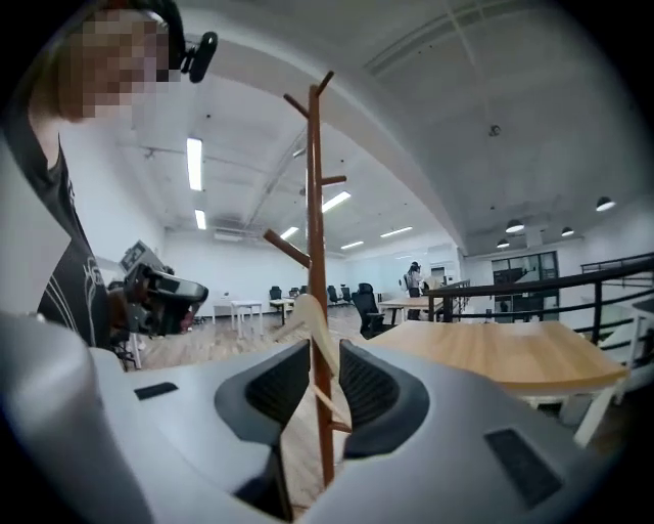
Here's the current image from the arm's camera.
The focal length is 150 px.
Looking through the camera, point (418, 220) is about 17.1 feet away.
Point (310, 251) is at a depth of 0.9 feet.
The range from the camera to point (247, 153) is 7.3 feet.
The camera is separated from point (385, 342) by 2.6 feet.
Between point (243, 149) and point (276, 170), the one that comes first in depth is point (243, 149).
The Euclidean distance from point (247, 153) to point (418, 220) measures 18.7 feet.
